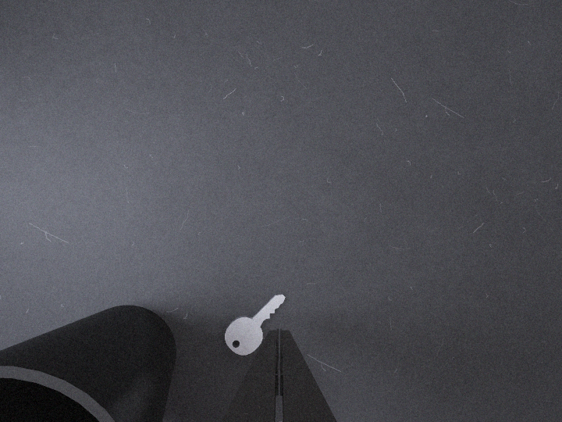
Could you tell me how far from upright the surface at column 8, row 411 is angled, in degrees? 7
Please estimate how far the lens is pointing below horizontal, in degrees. 84
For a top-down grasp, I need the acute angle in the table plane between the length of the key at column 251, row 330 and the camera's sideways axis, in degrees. 44
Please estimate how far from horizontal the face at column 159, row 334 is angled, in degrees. 83
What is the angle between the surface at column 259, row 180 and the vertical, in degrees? 90
